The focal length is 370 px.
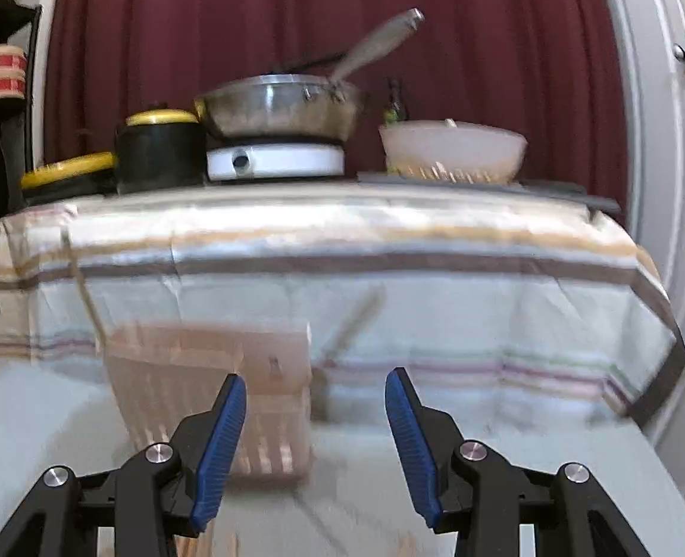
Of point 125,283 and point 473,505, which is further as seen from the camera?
point 125,283

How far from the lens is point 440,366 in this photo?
45.2cm

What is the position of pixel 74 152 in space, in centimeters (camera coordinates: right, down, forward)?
(-89.3, -44.1, 93.5)

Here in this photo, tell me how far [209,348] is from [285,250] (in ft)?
0.54

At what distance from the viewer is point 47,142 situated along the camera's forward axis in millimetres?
876

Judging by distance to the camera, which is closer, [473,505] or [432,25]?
[473,505]

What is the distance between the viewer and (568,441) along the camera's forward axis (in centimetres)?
33.5

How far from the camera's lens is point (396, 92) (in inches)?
29.89

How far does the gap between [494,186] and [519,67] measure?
1.903ft

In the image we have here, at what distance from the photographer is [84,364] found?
1.829ft

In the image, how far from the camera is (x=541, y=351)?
0.42 meters

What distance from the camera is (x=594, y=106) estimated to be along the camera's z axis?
0.64 metres

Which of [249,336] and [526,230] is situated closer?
[249,336]

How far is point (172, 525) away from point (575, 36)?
102.0 cm

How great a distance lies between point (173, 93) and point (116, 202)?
558mm

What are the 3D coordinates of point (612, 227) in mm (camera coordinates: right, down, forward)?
(390, -76, 416)

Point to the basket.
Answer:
(216, 385)

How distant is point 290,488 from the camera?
30.0 cm
